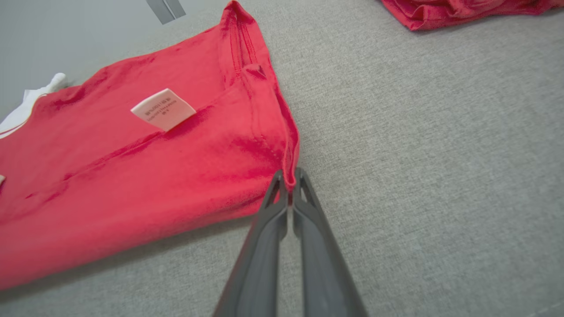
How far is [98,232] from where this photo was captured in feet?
0.42

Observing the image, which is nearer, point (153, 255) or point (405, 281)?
point (405, 281)

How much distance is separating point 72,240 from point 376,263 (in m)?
0.18

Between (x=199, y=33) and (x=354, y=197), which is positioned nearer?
(x=354, y=197)

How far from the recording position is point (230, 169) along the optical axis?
135 mm

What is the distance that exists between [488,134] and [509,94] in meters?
0.03

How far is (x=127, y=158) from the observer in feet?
0.53

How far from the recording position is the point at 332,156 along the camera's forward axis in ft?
0.44

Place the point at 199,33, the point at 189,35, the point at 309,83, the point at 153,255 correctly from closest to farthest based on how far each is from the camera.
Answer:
the point at 153,255
the point at 309,83
the point at 199,33
the point at 189,35

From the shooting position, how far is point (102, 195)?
15.1 cm

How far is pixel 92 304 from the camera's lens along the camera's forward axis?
0.13 meters

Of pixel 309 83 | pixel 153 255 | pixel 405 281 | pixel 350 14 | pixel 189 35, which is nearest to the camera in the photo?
pixel 405 281

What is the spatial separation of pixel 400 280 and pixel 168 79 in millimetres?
234

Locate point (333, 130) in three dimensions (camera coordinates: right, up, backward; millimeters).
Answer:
(33, 17, -142)

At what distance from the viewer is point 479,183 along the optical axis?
0.11m

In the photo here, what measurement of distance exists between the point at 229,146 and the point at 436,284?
0.13 metres

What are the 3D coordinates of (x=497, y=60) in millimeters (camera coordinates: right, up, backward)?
(146, 65, -140)

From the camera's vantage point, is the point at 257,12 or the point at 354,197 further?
the point at 257,12

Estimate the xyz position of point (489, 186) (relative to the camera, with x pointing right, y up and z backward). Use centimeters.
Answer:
(10.6, -1.5, -10.8)

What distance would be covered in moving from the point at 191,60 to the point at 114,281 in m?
0.19

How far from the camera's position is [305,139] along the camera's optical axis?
0.14 meters

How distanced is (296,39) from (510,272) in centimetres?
21.3

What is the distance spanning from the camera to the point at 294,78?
17.3 centimetres
